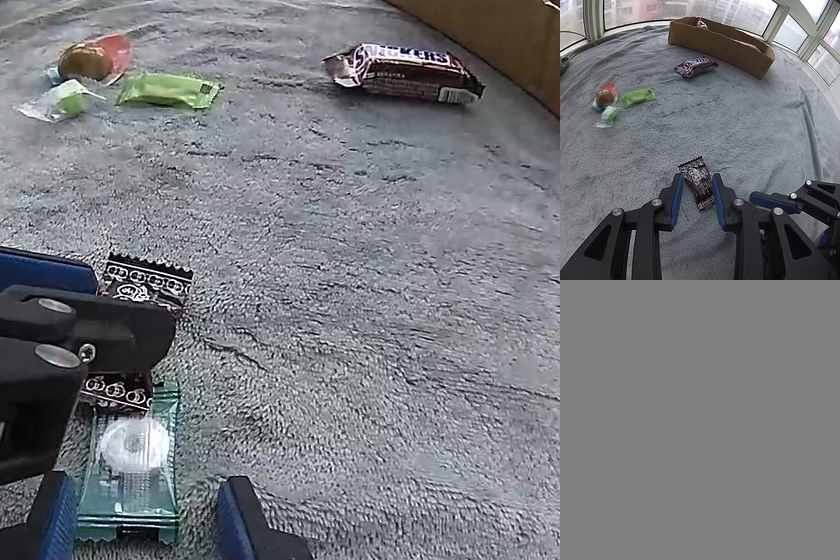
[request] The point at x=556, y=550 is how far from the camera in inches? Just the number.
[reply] 4.7
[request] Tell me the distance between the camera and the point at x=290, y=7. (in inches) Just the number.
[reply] 12.1
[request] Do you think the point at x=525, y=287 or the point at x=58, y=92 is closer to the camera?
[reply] point at x=525, y=287
